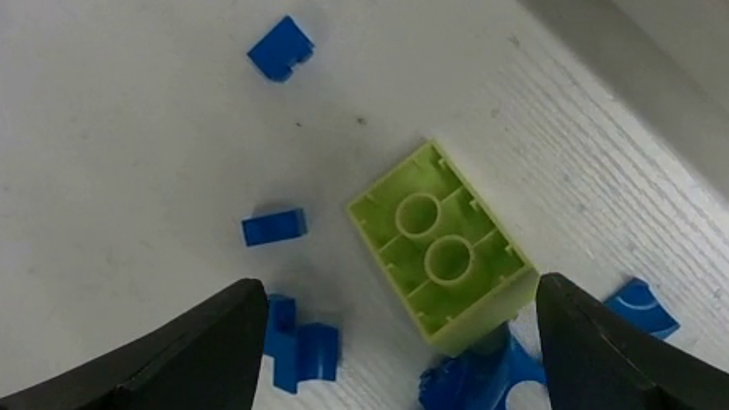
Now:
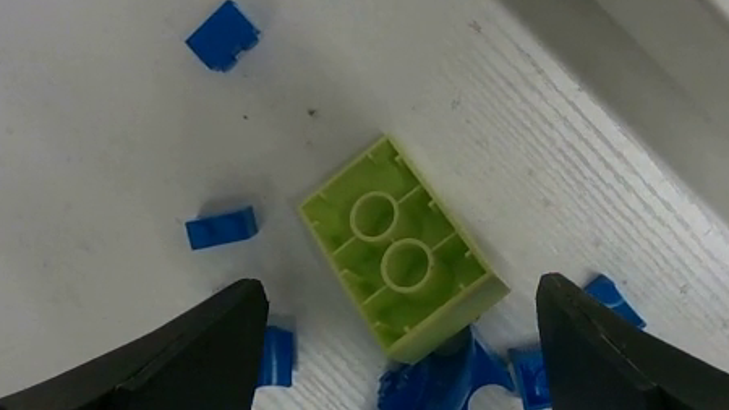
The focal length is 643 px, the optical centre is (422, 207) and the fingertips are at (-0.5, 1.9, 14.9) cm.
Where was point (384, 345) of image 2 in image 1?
[427, 335]
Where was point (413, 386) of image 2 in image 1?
[453, 380]
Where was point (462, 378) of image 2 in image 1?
[500, 371]
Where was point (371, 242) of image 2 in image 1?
[415, 239]
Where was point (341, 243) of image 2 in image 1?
[386, 241]
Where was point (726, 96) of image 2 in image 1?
out of view
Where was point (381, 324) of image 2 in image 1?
[424, 315]
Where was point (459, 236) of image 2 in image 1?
[499, 231]
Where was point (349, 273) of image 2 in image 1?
[394, 267]
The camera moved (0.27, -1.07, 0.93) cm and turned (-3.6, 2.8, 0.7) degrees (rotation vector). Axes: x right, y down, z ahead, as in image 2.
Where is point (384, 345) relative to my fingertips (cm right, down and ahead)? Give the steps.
In image 1: (427, 335)
Lens distortion: small
With the camera's turn undone = (427, 335) rotated by (3.6, -2.8, -0.7) degrees = (397, 294)
Shift in y = 294 − 345 = -51 px
Pixels from centre = 294 − 207 = 87 px
Depth = (focal length × move down − pixels from centre × move ahead) ÷ shift = (643 × (-1.07) − 87 × 0.93) ÷ (-51) = (-688.01 − 80.91) ÷ (-51) = -768.92 ÷ (-51) = 15.1 cm
Right of the camera = (x − centre x) × depth ÷ focal length = (384 − 422) × 15.1 ÷ 643 = -0.9 cm
Down from the camera = (y − centre y) × depth ÷ focal length = (345 − 207) × 15.1 ÷ 643 = 3.2 cm
From the fingertips = (right, down, depth) − fingertips = (-0.9, 3.2, 15.1) − (-0.5, 1.9, 14.9) = (-0.4, 1.3, 0.2) cm
Would the fingertips close on that exact spot? yes
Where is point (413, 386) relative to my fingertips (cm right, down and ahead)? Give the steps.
In image 1: (453, 380)
Lens distortion: small
With the camera's turn undone = (453, 380) rotated by (3.6, -2.8, -0.7) degrees = (423, 337)
Shift in y = 337 − 386 = -49 px
Pixels from centre = 337 − 207 = 130 px
Depth = (focal length × move down − pixels from centre × move ahead) ÷ shift = (643 × (-1.07) − 130 × 0.93) ÷ (-49) = (-688.01 − 120.9) ÷ (-49) = -808.91 ÷ (-49) = 16.5 cm
Right of the camera = (x − centre x) × depth ÷ focal length = (413 − 422) × 16.5 ÷ 643 = -0.2 cm
Down from the camera = (y − centre y) × depth ÷ focal length = (386 − 207) × 16.5 ÷ 643 = 4.6 cm
From the fingertips = (right, down, depth) − fingertips = (-0.2, 4.6, 16.5) − (-0.5, 1.9, 14.9) = (0.3, 2.7, 1.6) cm
Would the fingertips close on that exact spot? no
